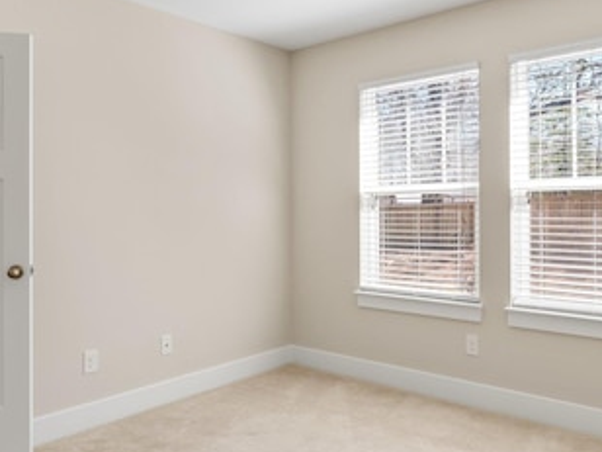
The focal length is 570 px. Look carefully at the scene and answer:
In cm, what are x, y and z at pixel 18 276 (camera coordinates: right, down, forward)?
(-140, 25, 290)

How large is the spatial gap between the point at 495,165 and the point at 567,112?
0.52 m

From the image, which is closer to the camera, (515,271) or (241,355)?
(515,271)

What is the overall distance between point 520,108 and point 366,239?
1452mm

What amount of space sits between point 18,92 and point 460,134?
262cm

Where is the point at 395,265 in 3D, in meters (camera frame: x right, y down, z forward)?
(0.69, 0.28, 4.18)

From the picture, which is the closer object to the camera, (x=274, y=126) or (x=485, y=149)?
(x=485, y=149)

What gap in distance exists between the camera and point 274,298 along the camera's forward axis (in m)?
4.68

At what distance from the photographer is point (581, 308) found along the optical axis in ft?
10.7

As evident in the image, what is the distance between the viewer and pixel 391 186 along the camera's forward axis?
4.16m

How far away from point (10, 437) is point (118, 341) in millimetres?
843

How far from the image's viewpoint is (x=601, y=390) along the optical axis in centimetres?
319

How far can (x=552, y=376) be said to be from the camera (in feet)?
11.1

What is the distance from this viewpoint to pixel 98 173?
138 inches

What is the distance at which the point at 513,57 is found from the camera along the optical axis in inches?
136

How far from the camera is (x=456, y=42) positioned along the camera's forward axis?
3731 millimetres

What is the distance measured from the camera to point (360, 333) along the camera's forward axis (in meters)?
4.33

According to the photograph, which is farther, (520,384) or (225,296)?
(225,296)

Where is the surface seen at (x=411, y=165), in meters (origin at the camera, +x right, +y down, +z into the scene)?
(0.78, -0.43, 4.04)

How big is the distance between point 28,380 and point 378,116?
2813 millimetres

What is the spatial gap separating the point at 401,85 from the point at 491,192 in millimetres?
1032
